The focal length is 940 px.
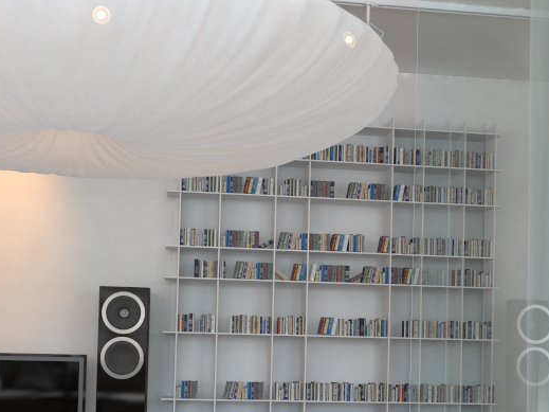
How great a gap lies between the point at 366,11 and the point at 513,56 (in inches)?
98.3

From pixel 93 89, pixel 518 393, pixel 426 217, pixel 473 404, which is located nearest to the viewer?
pixel 93 89

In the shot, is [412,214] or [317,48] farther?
[412,214]

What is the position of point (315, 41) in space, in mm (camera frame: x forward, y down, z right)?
(1745, -295, 76)

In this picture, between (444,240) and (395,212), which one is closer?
(444,240)

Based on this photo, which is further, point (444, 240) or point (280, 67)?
point (444, 240)

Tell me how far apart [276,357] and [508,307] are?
3.38 metres

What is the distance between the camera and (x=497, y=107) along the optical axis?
9.12 ft

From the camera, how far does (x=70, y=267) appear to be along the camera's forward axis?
5786 millimetres

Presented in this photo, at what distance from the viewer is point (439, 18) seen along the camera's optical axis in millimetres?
3523

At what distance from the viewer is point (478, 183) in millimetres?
2920

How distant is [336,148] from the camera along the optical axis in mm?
5856

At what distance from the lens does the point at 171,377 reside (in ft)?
18.8

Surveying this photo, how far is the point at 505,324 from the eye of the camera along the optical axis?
2590mm

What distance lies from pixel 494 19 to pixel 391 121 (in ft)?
9.97

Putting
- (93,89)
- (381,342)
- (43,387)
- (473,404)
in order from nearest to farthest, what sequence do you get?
(93,89)
(473,404)
(43,387)
(381,342)

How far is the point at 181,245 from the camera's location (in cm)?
566

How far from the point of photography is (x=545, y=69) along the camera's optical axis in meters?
2.42

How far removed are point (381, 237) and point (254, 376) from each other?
3.85 ft

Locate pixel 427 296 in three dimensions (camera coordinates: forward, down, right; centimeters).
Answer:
(346, 33, 57)

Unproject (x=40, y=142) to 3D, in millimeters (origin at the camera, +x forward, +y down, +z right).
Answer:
(2259, -145, -546)

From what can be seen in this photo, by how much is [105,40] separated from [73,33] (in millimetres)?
54

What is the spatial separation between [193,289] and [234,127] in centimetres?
397
